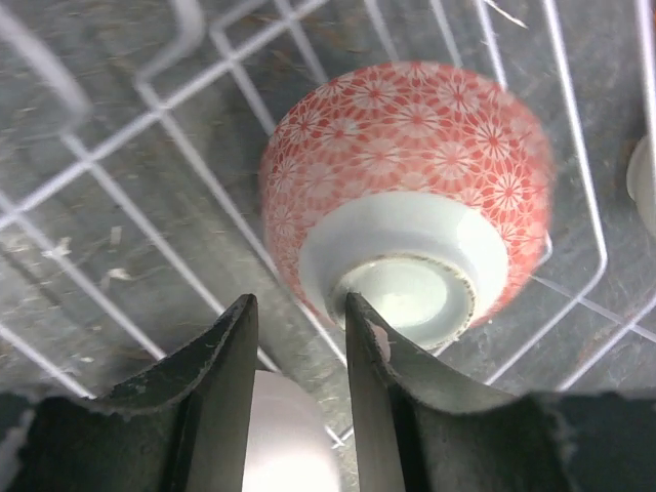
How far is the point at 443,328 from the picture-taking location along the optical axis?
144 millimetres

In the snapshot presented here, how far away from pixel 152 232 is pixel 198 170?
3.3 centimetres

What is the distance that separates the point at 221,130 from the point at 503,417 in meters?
0.173

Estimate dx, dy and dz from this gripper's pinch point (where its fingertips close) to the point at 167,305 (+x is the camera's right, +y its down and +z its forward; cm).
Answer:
(-6.4, 0.8, 5.1)

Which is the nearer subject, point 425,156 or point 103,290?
point 425,156

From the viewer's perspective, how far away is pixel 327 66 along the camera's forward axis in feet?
0.652

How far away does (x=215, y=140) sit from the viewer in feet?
0.613

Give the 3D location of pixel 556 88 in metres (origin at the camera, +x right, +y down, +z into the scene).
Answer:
(0.133, -0.092, 0.266)

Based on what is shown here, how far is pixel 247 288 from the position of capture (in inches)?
8.48

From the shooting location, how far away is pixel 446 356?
29.6 centimetres

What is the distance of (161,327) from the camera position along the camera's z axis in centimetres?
20.2

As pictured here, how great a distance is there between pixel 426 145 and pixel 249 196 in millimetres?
97

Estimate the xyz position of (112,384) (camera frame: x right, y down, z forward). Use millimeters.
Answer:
(-100, 64, 199)

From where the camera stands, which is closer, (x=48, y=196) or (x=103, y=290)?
(x=48, y=196)

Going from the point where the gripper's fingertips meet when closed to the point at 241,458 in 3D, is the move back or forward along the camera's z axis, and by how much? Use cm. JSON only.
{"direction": "back", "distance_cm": 4.3}

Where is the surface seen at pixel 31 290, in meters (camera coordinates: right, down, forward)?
(-0.120, 0.018, 0.172)

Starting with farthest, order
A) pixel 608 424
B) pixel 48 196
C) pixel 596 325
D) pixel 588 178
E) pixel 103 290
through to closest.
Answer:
pixel 596 325 → pixel 588 178 → pixel 103 290 → pixel 48 196 → pixel 608 424

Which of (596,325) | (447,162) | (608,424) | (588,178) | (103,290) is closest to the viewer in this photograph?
(608,424)

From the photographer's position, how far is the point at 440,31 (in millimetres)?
219

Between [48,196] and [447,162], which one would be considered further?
[48,196]

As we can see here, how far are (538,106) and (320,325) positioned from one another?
17.9 cm

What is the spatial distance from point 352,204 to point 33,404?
0.108 meters

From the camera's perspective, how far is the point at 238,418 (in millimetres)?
100

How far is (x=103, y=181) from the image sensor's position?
6.77 inches

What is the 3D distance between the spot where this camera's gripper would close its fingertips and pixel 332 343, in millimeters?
108

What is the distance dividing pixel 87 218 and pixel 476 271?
148 millimetres

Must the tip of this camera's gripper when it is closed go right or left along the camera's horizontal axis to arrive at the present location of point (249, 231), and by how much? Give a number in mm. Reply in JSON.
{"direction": "left", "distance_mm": 27}
